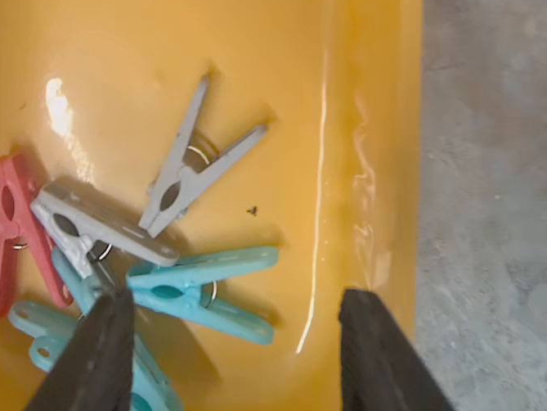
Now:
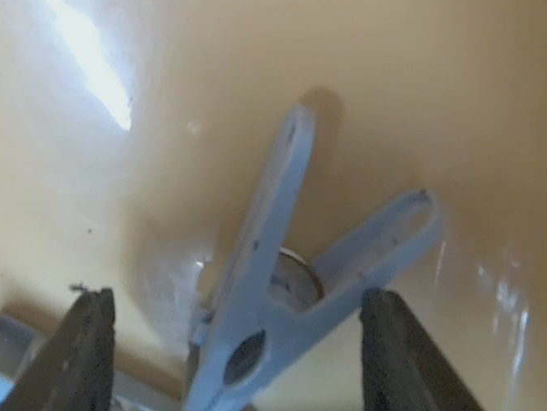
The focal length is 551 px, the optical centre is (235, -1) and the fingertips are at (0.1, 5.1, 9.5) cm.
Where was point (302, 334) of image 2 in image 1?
[199, 184]
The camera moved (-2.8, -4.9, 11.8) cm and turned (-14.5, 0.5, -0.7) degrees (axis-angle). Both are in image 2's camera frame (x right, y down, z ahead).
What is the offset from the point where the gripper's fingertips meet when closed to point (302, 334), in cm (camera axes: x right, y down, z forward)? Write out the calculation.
In image 1: (199, 184)
Lens distortion: small
Without the rotation = (199, 184) rotated by (14.5, -0.5, 0.7) degrees = (195, 38)
Parallax in y = 38 - 334 = -296 px
Pixels from centre = 38 - (-1) = 39 px
Depth = (focal length * move down - pixels from centre * move ahead) / parallax = (551 * (-4.9) - 39 * 11.8) / (-296) = (-2699.9 - 460.2) / (-296) = -3160.1 / (-296) = 10.7 cm
Right of the camera ~ 1.3 cm
Down from the camera ~ 6.0 cm
Offset = (right, down, depth) - fingertips = (1.3, 6.0, 10.7) - (0.1, 5.1, 9.5) = (1.2, 0.9, 1.2) cm
Between the fingers? maybe
